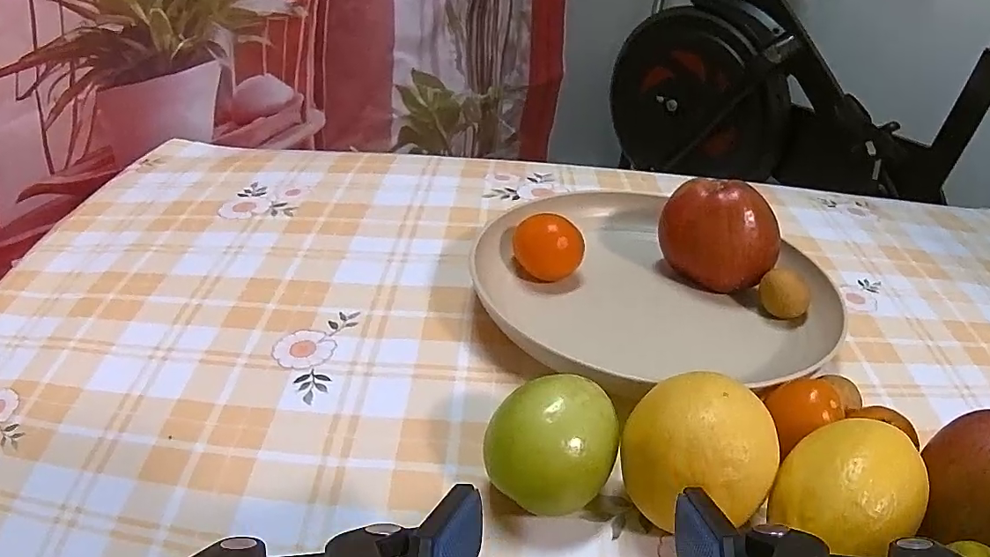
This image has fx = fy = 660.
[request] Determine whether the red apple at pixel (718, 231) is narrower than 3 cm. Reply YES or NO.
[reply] NO
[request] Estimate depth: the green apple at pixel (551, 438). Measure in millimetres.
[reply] approximately 213 mm
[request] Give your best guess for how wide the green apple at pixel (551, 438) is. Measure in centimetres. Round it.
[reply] approximately 4 cm
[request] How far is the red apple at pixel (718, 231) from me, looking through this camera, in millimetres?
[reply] approximately 343 mm
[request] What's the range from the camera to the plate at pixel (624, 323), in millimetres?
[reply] approximately 332 mm
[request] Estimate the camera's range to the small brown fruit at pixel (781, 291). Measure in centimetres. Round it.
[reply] approximately 34 cm
